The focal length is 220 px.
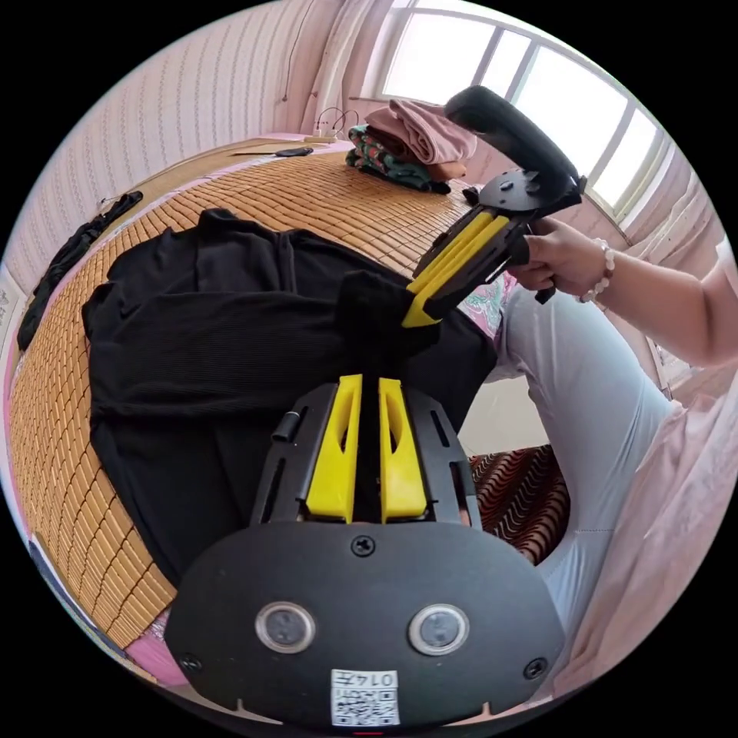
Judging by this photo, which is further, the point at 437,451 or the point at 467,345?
the point at 467,345

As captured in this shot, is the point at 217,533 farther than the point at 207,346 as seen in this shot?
No

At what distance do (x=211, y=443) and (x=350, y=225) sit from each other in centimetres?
40.1

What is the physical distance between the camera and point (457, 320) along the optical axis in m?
0.276

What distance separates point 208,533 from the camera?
4.87 inches

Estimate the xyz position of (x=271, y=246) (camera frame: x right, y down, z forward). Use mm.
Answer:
(-146, -187, 261)

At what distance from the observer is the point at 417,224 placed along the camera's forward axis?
39.9 centimetres

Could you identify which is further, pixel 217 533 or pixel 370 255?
pixel 370 255

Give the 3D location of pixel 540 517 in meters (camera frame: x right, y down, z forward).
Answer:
(0.244, 0.207, 0.213)

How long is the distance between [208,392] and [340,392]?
0.143 meters

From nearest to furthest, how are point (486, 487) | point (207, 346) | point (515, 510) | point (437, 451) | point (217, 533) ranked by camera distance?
point (437, 451), point (217, 533), point (207, 346), point (515, 510), point (486, 487)

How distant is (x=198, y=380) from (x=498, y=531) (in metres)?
0.452

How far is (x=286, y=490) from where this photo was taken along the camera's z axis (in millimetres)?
62

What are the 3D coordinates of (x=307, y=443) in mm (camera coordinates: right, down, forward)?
(-25, 26, 78)

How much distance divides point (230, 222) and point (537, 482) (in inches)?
26.59

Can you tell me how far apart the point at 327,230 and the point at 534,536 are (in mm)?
587

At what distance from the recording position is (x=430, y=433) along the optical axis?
0.086m

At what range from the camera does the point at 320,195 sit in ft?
1.313

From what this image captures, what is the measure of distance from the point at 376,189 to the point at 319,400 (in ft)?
2.113

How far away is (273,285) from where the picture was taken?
227mm

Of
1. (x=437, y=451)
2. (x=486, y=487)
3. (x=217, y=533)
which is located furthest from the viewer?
(x=486, y=487)

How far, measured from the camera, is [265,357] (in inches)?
7.36

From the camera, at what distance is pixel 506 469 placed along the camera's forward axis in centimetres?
36.6
